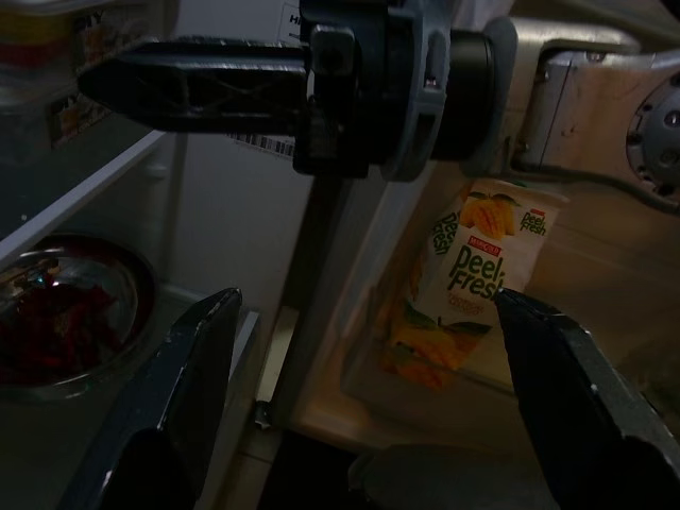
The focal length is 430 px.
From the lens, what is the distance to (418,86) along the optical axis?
14.7 centimetres

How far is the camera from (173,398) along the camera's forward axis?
0.227 feet

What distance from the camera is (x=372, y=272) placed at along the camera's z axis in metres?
0.43

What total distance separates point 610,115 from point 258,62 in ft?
0.42

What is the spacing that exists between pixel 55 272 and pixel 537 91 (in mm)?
445

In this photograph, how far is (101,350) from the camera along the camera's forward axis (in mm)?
411

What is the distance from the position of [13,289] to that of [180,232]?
155 millimetres

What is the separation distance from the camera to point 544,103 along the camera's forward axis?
0.16m

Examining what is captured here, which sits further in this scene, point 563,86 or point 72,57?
point 72,57

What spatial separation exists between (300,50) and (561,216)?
1.106ft

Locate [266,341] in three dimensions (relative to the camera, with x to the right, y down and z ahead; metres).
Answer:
(-0.099, 0.114, 0.552)

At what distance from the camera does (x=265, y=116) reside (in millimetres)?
163

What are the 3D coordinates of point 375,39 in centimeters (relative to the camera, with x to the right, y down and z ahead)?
(1.1, -7.4, 14.9)

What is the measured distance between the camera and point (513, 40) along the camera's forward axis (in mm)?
148

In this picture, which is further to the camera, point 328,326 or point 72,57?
point 328,326

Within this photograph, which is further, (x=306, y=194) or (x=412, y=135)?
(x=306, y=194)

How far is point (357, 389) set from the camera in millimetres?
533

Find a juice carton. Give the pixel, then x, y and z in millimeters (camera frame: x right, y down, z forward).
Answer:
(475, 271), at (117, 17, 381)
